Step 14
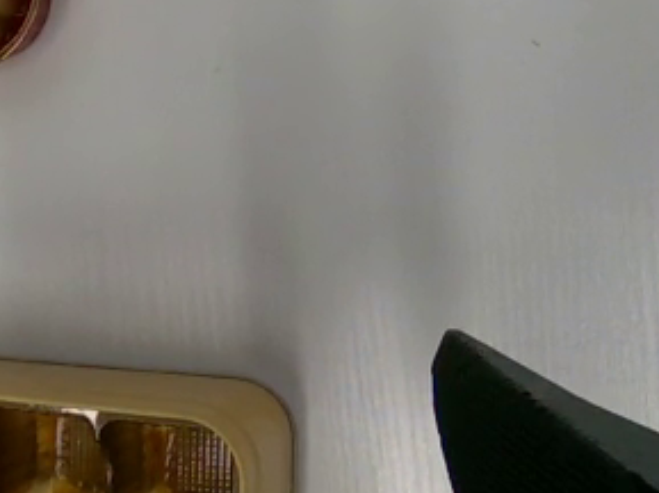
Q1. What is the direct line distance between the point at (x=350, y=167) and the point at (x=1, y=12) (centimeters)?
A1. 13.9

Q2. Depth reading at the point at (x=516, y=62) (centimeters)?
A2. 28.6

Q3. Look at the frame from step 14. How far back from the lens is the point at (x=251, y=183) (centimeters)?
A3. 30.4

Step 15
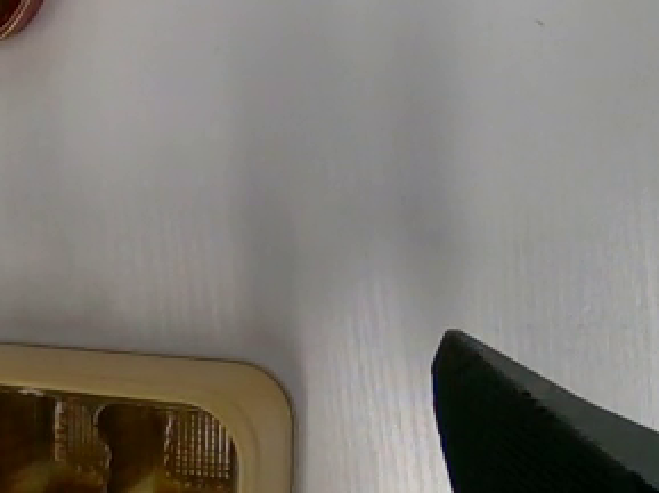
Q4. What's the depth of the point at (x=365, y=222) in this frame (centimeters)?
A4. 29.4

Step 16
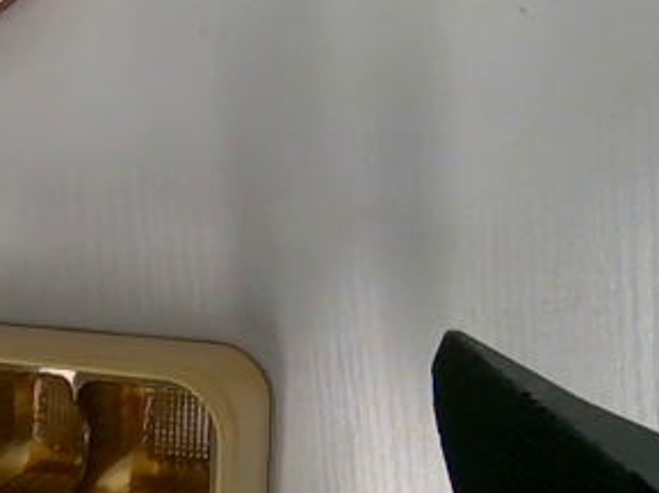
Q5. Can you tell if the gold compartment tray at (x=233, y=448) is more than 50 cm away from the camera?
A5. No.

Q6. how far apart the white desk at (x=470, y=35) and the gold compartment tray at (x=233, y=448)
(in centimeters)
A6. 14.5

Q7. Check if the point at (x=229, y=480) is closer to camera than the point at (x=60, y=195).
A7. Yes.

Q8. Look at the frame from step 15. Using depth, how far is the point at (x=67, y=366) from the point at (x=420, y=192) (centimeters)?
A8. 12.7

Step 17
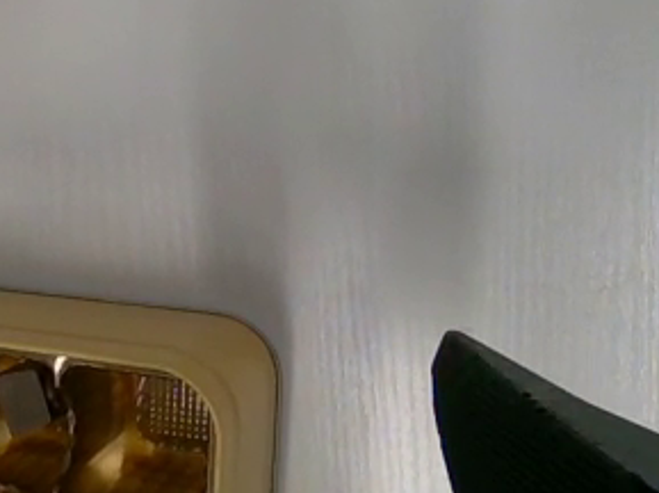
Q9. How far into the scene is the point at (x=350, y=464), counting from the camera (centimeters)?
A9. 27.5

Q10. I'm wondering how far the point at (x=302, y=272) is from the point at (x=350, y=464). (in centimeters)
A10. 6.0

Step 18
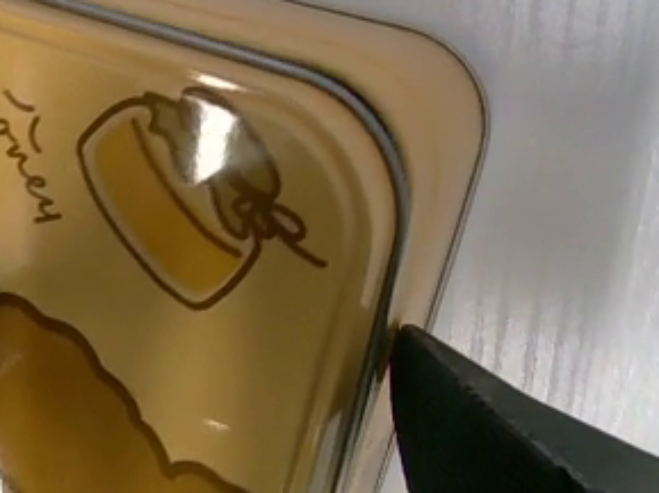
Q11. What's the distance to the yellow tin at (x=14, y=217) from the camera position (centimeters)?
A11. 14.1

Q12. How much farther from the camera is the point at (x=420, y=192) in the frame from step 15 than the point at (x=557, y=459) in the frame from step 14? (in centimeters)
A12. 18.3

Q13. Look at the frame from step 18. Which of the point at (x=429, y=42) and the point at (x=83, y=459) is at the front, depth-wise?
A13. point at (x=83, y=459)

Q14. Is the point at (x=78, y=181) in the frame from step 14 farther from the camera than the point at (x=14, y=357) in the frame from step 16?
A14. Yes.

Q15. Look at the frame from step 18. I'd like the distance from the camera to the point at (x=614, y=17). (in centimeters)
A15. 17.1

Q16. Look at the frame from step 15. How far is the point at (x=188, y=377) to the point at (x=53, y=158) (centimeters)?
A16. 10.0

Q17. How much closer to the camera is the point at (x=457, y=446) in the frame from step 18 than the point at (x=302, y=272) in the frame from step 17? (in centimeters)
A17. 14.9

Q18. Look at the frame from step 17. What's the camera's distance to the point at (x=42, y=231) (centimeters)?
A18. 28.3

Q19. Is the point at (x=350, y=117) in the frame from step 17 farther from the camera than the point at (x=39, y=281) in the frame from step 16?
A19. No.

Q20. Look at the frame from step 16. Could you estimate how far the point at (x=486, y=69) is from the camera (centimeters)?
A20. 28.6

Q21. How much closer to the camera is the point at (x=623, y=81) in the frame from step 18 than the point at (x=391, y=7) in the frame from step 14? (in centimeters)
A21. 11.9

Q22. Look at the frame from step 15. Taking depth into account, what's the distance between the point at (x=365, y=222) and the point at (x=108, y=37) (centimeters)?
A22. 11.2

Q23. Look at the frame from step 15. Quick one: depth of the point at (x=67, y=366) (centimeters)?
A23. 28.5

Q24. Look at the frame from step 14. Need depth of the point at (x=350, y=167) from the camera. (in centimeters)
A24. 29.7

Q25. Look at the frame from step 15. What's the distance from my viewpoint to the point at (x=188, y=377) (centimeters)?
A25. 27.7

